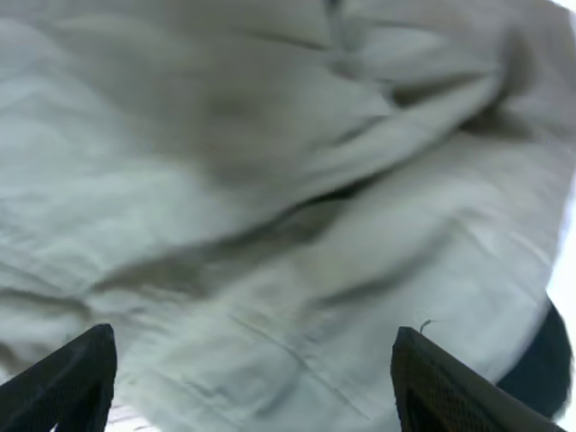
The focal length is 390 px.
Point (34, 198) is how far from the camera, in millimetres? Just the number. 277
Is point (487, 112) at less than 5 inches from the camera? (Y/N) N.
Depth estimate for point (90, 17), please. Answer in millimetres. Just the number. 303
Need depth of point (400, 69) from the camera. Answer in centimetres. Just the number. 32.3
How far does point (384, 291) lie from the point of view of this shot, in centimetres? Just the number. 29.7
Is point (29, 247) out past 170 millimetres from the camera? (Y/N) Y.
